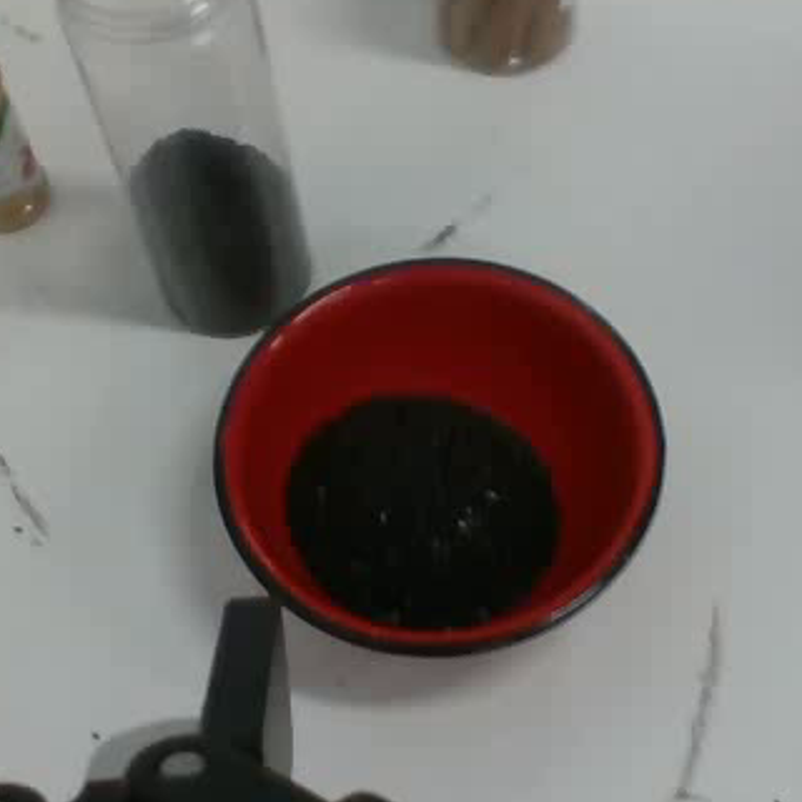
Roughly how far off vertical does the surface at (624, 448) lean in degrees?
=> 21 deg
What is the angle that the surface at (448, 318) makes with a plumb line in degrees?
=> 21 deg
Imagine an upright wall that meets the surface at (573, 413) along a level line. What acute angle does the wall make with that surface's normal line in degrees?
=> 65 deg
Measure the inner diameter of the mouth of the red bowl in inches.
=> 5.6 inches
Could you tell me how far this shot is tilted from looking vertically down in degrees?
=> 31 deg
